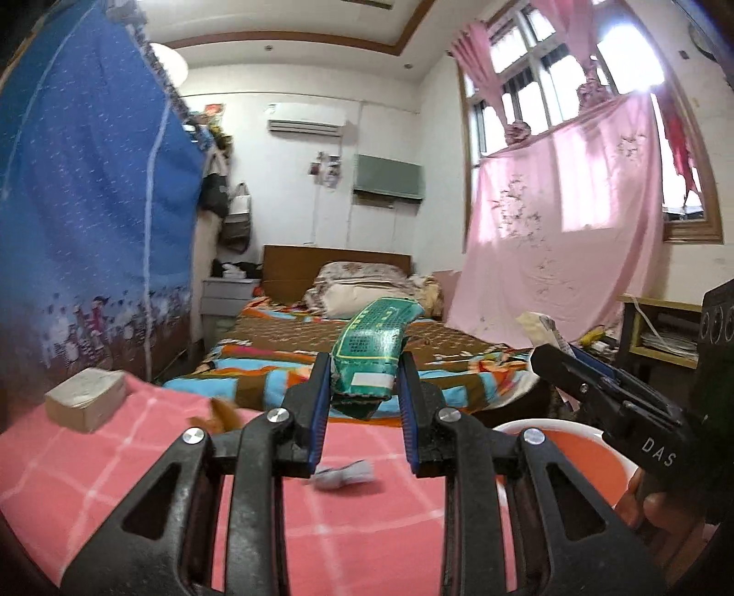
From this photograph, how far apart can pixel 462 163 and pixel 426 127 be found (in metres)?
0.98

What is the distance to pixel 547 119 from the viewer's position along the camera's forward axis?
1.10m

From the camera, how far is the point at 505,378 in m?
0.74

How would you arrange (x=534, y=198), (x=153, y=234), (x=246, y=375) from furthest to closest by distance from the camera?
(x=534, y=198)
(x=153, y=234)
(x=246, y=375)

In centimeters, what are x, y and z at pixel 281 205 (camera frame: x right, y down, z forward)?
(-76.3, -82.7, 251.7)

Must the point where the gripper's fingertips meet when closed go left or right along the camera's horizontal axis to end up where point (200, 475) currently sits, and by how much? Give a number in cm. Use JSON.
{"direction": "left", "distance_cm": 4.1}

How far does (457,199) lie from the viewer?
2078 millimetres

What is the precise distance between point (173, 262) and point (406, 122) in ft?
9.01

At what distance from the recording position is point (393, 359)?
0.351 feet

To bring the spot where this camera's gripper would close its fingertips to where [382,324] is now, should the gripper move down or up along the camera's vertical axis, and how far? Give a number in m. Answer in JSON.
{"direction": "up", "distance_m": 0.021}

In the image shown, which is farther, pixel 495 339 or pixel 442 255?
pixel 442 255

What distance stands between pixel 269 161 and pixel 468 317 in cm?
227.0

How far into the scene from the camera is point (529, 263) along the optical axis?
1325mm

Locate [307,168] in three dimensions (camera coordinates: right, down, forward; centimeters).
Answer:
(-53.5, -121.6, 254.1)

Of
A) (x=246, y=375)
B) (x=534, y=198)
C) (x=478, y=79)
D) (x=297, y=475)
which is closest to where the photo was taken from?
(x=297, y=475)

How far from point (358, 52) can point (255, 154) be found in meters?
1.62

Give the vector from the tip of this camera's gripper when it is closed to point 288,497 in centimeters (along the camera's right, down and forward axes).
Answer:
(-6.5, 14.8, 6.7)

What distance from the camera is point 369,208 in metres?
2.71

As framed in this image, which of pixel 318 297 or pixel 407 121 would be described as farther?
pixel 407 121

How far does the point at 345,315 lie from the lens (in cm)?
197.6

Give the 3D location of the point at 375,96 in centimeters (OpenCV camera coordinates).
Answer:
(15.9, -223.0, 263.5)

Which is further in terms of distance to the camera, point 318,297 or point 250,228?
point 250,228

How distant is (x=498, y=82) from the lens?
1445 millimetres

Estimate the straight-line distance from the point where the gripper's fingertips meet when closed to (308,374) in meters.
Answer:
0.58

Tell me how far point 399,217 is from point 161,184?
2.22m

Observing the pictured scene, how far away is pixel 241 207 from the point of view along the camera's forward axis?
237.1 cm

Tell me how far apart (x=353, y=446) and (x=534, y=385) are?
691 millimetres
